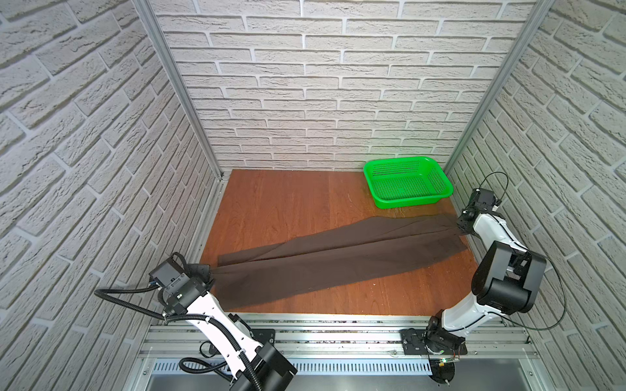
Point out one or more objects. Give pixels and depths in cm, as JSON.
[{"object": "green plastic basket", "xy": [392, 182], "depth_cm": 121.6}]
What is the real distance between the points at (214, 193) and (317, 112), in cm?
66.1
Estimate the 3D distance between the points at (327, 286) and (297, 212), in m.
0.365
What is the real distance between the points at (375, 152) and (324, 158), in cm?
26.2
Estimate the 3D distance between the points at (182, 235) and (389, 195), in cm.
93.5
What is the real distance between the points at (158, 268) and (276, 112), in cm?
73.7
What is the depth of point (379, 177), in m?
1.212
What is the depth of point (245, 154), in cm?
119.4
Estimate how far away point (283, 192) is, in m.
1.169
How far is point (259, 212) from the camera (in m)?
1.087
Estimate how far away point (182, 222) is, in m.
0.945
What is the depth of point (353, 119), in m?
1.047
